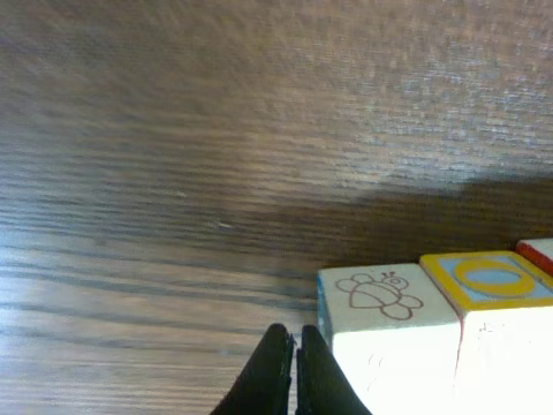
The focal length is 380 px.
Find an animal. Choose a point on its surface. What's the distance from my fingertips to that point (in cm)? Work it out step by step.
Where the fingertips would meet: pixel (290, 343), depth ≈ 9.5 cm
Animal: pixel (376, 294), depth ≈ 9.9 cm
Ahead = object depth - fingertip depth = 9.9 - 9.5 = 0.4 cm
Right of the fingertips ≈ 2.3 cm
Down from the fingertips ≈ -1.2 cm
Total distance = √(ahead² + right² + down²) = √(0.4² + 2.3² + (-1.2)²) = 2.6 cm
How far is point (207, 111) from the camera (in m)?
0.097
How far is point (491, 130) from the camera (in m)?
0.103
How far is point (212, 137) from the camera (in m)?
0.100
